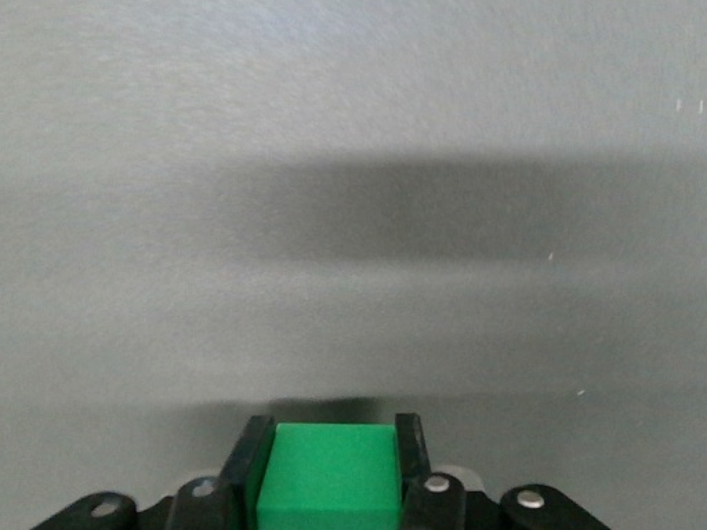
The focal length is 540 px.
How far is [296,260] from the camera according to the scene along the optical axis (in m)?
0.150

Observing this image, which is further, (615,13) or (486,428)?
(486,428)

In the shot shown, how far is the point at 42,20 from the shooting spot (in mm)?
132

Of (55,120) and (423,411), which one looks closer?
(55,120)

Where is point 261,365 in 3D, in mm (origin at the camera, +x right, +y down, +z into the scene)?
(-27, 30, 159)

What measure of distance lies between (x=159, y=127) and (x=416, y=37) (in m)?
0.070

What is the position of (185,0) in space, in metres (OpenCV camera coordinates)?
(-0.041, -0.064, 0.130)

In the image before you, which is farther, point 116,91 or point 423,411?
point 423,411

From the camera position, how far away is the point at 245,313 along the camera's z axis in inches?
6.09

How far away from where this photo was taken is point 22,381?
160 millimetres

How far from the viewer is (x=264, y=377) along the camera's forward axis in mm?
160

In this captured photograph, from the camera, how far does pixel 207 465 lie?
16.8 cm

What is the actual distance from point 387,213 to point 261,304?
0.145 feet

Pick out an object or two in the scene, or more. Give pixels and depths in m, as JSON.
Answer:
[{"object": "green cube", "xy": [329, 490], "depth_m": 0.129}]

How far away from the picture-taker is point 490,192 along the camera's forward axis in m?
0.144

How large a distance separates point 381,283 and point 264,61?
0.066 meters

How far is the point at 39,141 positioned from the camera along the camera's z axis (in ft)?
0.462

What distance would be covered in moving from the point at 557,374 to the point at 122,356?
0.423 feet
